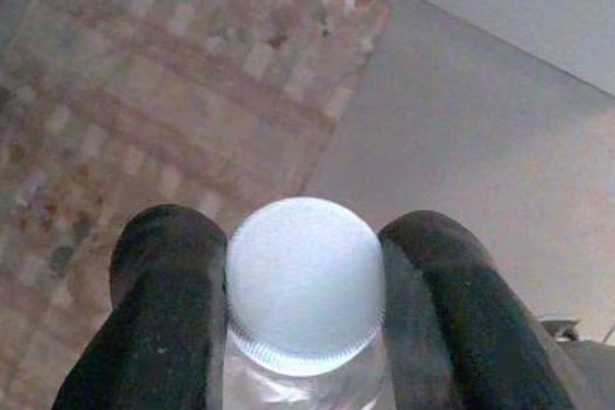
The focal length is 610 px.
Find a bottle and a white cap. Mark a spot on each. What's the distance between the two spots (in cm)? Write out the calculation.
Bottle: pixel (305, 360), depth ≈ 9.5 cm
White cap: pixel (305, 258), depth ≈ 9.6 cm
Offset in the image plane ≈ 1.6 cm
Depth offset = 9.6 - 9.5 = 0.1 cm
Total distance = √(offset in the image plane² + depth offset²) = √(1.6² + 0.1²) = 1.6 cm
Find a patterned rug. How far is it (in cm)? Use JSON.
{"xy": [182, 61], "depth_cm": 69.6}
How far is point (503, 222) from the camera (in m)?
0.630
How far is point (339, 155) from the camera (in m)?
0.665
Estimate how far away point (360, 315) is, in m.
0.095
